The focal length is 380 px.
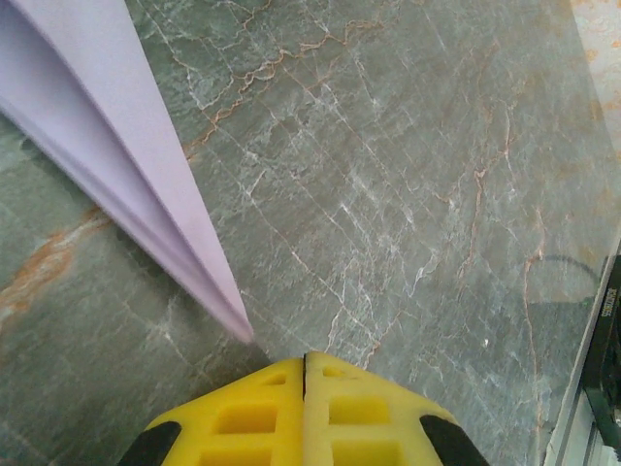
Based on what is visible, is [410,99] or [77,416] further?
[410,99]

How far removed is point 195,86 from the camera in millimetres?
95

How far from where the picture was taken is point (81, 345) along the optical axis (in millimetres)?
70

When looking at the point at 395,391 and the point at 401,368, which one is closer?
the point at 395,391

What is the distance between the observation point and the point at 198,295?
0.277 feet

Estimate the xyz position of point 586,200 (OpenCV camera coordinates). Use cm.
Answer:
(24.6, -2.9, 33.1)

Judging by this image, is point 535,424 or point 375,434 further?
point 535,424

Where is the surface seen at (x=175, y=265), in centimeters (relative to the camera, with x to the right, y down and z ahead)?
(-2.8, 0.7, 8.2)

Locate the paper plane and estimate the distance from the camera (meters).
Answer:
(115, 146), 0.075 meters

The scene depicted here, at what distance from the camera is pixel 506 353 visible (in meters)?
0.183

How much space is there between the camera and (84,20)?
0.075m

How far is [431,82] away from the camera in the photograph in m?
0.178

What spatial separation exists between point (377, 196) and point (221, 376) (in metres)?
0.081

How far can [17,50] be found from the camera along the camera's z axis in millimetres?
68

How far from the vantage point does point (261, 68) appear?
0.110 meters

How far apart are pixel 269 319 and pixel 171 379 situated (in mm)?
28

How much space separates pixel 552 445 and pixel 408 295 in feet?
0.472

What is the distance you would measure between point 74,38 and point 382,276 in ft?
0.346
